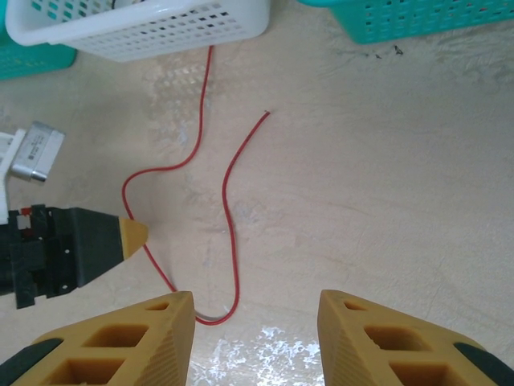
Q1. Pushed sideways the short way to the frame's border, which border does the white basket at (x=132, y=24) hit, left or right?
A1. left

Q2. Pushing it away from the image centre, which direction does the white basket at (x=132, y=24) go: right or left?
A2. left

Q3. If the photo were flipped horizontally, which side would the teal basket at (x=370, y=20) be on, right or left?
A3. left

